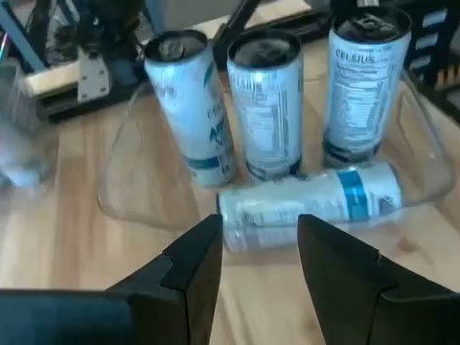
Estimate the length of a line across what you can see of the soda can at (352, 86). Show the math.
Real span ≈ 5.1 cm
Endpoints: (328, 85), (396, 88)
Apparent span = √((396 - 328)² + (88 - 85)²) = 68 px
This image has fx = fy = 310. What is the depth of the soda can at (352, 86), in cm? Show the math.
Distance from the camera = focal length · real span / apparent span = 310 · 5.1 / 68 = 23.2 cm
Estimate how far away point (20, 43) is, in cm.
127.6
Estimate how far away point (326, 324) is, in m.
0.083
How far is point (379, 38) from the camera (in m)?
0.213
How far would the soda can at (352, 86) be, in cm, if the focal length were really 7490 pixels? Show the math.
Distance from the camera = focal length · real span / apparent span = 7490 · 5.1 / 68 = 561.8 cm
